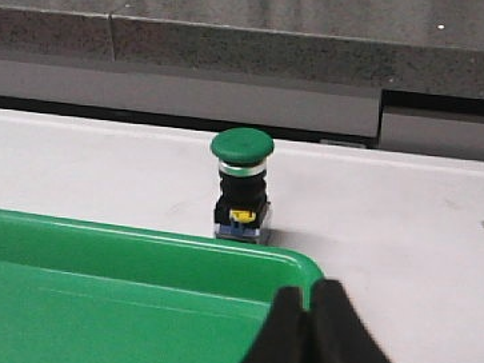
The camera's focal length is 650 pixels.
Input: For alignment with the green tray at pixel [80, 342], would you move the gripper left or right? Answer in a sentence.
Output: In this image, the green tray at pixel [80, 342] sits on the gripper's left.
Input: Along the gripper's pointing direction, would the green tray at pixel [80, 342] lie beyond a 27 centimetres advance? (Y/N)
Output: N.
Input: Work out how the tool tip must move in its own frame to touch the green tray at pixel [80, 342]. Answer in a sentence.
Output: In the end effector's own frame, reaching the green tray at pixel [80, 342] takes a move of 12.2 centimetres left, 14.5 centimetres down and 19.4 centimetres forward.
